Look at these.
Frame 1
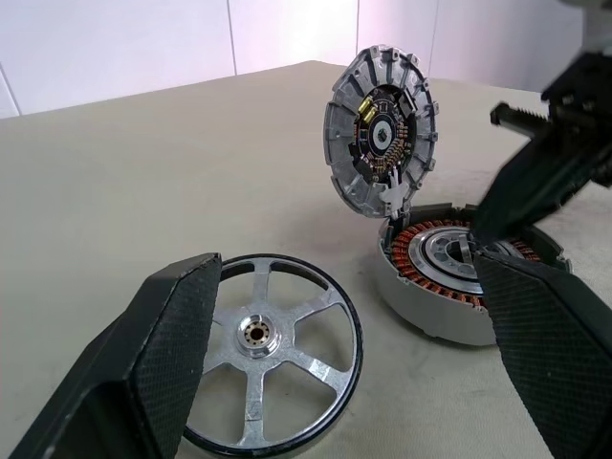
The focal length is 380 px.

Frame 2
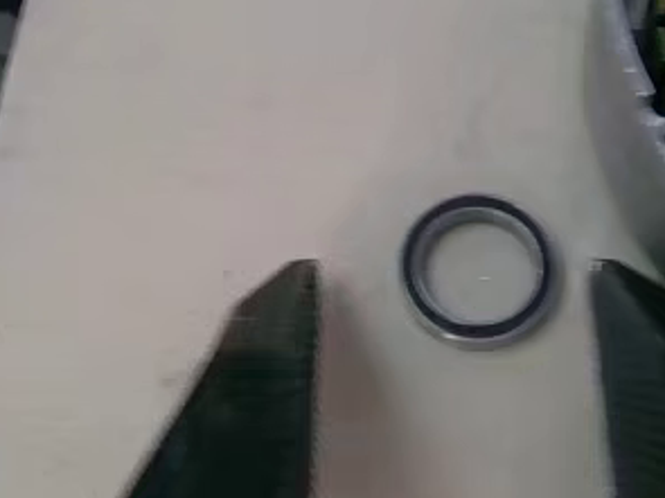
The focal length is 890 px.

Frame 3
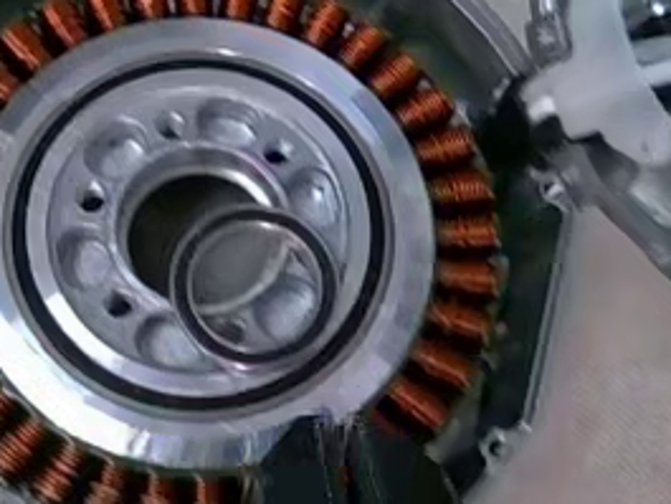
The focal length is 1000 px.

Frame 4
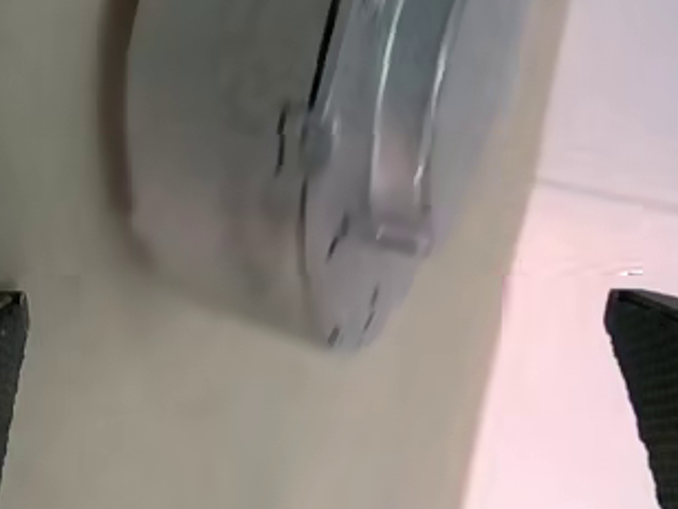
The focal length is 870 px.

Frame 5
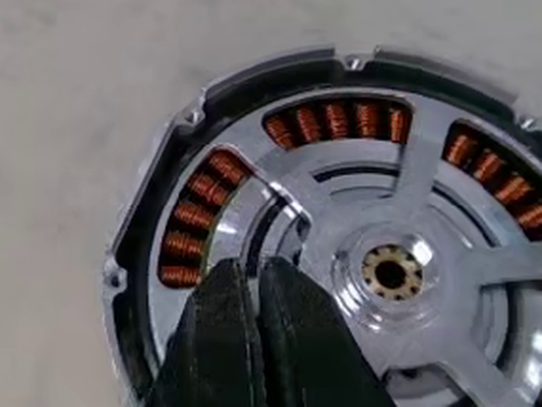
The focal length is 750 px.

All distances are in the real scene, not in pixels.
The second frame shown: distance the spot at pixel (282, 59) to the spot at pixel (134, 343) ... 4.5 cm
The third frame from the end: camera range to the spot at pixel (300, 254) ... 12.2 cm
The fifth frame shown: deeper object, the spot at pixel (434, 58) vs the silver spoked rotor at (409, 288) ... the spot at pixel (434, 58)
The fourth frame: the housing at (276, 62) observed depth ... 9.5 cm
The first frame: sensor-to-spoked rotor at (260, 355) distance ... 13.7 cm
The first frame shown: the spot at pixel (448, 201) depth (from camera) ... 28.9 cm
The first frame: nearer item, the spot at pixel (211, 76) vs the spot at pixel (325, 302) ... the spot at pixel (325, 302)
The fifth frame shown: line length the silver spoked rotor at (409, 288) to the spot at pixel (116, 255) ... 4.6 cm
